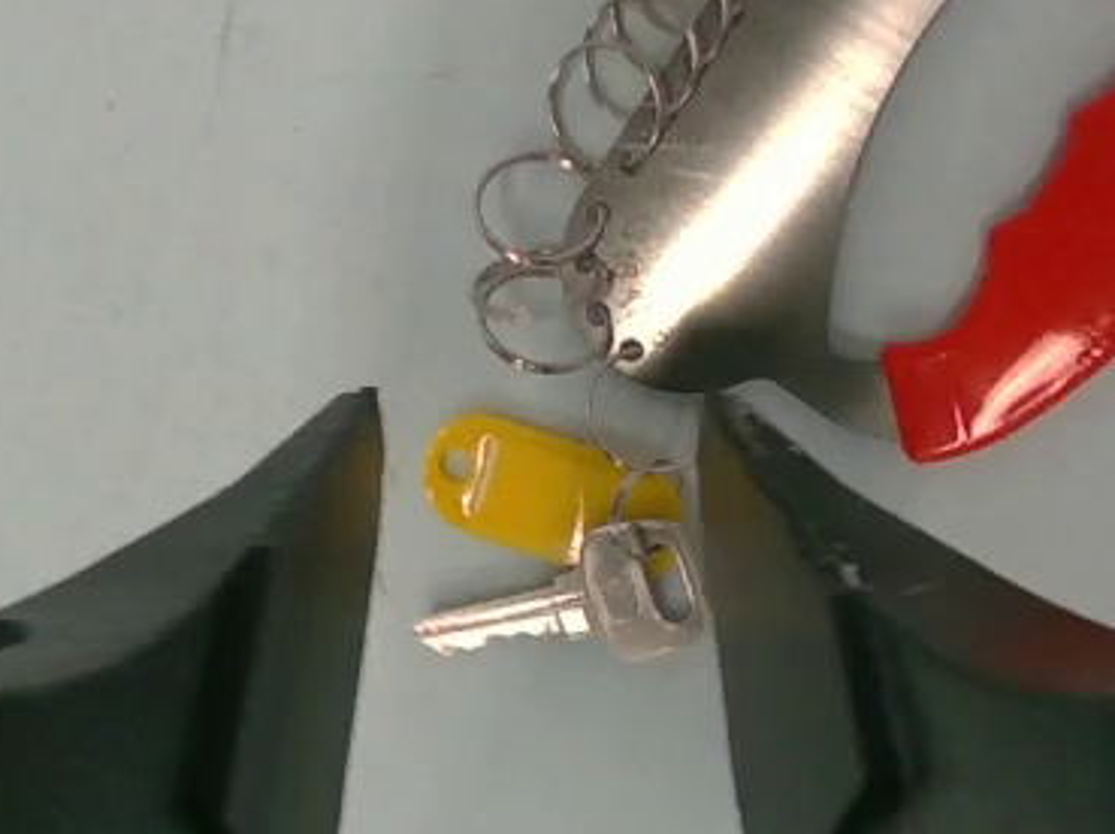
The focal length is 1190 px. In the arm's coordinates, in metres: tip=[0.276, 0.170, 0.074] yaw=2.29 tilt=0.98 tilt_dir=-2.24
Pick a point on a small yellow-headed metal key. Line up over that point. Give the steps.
Small yellow-headed metal key: at (518, 484)
Where the gripper would land: (640, 408)
Gap right in the picture ~ -0.022 m
Gap up in the picture ~ -0.014 m
Picture right, in the arm's axes = (cos(yaw), sin(yaw)) = (cos(2.29), sin(2.29)) = (-0.659, 0.752)
Picture up, in the arm's axes = (-sin(yaw), cos(yaw)) = (-0.752, -0.659)
Move = gap right * picture right + gap up * picture up = -0.022 * (-0.659, 0.752) + (-0.014) * (-0.752, -0.659) = (0.025, -0.007) m
Goal = tip + move = (0.276, 0.170) + (0.025, -0.007) = (0.301, 0.163) m
Distance to move = sqrt(0.025**2 + (-0.007)**2) = 0.026 m
Lined up before moving (within 0.02 m)? 0.026 >= 0.02, so no
